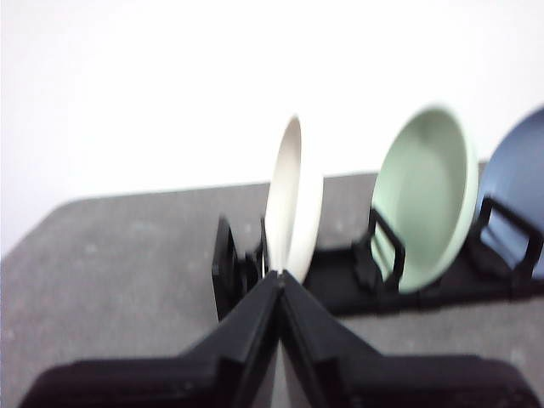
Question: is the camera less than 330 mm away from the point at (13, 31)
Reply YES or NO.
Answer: NO

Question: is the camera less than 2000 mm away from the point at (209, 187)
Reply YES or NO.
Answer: YES

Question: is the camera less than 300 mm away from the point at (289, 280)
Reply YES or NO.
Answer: YES

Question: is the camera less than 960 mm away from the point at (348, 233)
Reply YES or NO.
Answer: YES

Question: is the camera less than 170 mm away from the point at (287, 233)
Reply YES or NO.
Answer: NO

